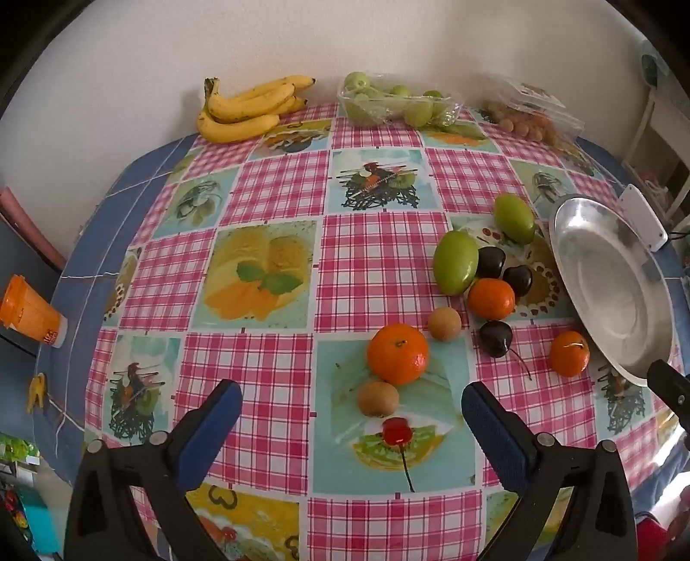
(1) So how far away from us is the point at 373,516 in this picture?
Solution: About 13.8 cm
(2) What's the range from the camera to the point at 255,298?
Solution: About 22.3 cm
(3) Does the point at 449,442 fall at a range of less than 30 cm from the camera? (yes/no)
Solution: Yes
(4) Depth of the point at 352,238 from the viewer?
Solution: About 24.1 cm
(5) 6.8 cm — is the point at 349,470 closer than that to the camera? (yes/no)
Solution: No
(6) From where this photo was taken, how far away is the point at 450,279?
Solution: About 18.7 cm
